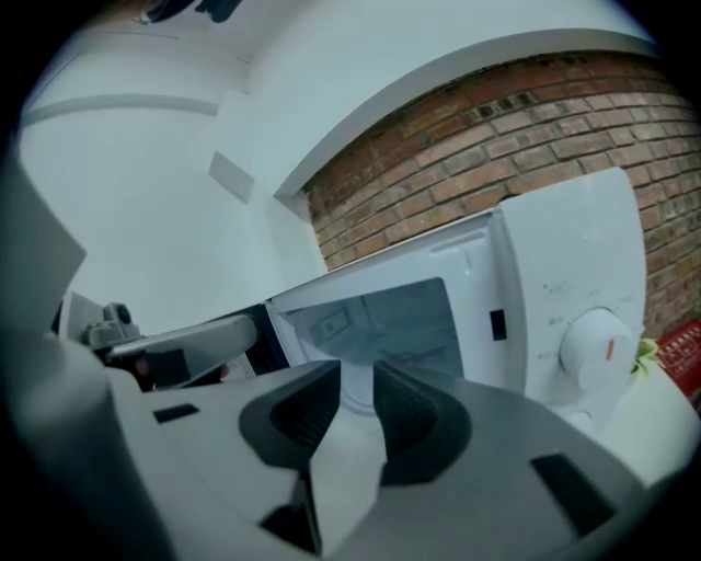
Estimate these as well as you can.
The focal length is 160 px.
Q: Estimate the camera's range to the spot at (256,173). (Unit: m) Tell me briefly.
A: Looks like 0.555 m.
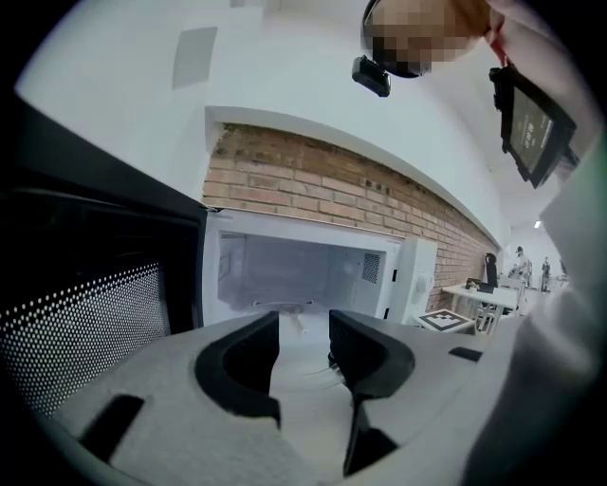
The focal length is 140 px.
Q: Estimate the camera's range to the spot at (248,159). (Unit: m) Tell me briefly.
A: Looks like 0.516 m.
